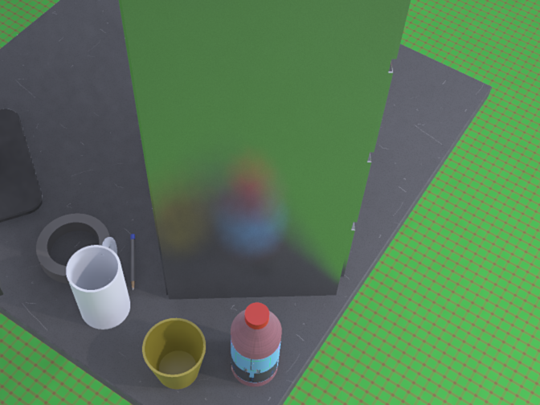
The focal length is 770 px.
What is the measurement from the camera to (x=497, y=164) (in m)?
2.17

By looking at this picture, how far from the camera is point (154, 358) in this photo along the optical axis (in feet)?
3.40

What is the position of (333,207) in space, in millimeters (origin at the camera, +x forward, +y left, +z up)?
(936, -78, -6)

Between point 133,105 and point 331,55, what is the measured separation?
669 mm

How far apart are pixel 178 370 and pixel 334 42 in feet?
1.79

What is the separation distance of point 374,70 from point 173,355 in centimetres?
52.5

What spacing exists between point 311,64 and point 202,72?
0.10 m

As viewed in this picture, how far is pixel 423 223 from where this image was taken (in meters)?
2.05

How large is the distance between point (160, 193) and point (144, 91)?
175 millimetres

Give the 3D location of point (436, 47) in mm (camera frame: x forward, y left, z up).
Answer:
(2420, -525, 490)

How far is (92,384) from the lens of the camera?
176.6 cm

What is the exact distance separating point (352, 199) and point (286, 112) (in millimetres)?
183

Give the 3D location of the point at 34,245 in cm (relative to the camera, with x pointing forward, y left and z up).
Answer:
(115.9, 35.6, -6.5)

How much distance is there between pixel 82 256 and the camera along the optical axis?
103.8cm

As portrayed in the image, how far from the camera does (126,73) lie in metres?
1.36

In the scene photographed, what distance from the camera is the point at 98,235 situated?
1145mm

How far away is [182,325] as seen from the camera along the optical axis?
1.02 m

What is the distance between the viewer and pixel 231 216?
94.1cm
